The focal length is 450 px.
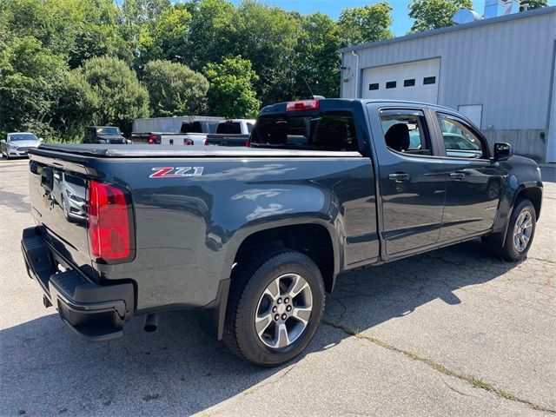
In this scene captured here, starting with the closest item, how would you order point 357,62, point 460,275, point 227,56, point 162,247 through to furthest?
point 162,247 < point 460,275 < point 357,62 < point 227,56

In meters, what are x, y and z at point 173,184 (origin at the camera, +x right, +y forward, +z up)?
(-0.59, 2.52, 0.13)

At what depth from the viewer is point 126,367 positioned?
315 centimetres

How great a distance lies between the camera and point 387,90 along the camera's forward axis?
78.5 ft

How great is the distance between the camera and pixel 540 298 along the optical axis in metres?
4.48

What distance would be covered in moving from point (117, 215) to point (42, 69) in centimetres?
3483

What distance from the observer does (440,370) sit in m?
3.14

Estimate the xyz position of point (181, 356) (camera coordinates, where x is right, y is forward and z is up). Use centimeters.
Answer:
(-72, 332, -110)

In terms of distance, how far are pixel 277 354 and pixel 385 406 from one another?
787 mm

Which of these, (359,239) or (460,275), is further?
(460,275)

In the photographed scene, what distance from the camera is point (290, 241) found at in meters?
3.53

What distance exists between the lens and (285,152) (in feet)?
10.2

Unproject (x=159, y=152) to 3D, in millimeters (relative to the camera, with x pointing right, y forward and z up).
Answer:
(-673, 2533, 318)

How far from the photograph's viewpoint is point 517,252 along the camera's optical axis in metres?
5.58

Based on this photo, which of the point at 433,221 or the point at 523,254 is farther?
the point at 523,254

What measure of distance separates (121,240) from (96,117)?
36.7 m

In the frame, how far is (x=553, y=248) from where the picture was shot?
6.32 meters

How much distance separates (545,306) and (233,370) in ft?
10.2

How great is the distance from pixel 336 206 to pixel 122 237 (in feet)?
5.16

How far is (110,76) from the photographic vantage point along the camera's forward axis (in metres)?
35.9

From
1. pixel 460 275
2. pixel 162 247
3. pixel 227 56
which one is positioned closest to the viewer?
pixel 162 247

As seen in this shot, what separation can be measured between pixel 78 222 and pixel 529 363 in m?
3.23

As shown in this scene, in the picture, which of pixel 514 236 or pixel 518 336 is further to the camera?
pixel 514 236
